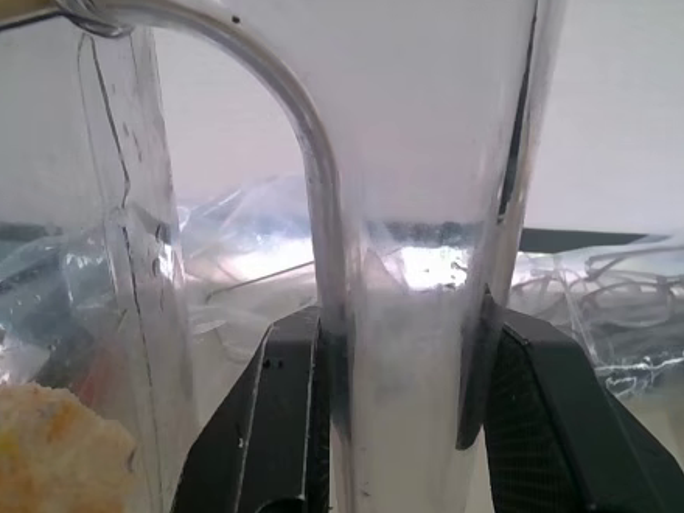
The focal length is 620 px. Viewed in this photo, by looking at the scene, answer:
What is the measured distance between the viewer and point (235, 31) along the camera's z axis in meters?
0.067

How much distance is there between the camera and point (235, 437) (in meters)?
0.065

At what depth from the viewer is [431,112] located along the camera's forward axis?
72 millimetres

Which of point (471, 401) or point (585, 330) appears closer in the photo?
point (471, 401)

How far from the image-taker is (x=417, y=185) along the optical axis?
73mm

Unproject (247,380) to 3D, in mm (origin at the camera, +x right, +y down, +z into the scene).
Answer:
(-11, 15, 74)

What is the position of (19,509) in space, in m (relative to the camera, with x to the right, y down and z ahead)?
(-0.057, 0.045, 0.103)

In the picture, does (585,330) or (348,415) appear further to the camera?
(585,330)

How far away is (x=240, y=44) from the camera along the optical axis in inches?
2.65

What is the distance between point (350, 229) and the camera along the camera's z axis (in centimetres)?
7.4

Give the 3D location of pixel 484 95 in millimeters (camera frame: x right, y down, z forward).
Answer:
(16, -18, 72)

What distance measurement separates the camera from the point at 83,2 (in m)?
0.075

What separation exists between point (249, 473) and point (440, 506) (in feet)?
0.159

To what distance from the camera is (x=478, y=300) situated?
0.081 meters

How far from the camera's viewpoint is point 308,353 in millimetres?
76

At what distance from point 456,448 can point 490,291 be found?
0.081 feet

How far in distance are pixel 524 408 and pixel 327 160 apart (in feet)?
0.121

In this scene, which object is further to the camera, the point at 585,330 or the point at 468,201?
the point at 585,330

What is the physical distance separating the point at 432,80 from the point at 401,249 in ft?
0.064
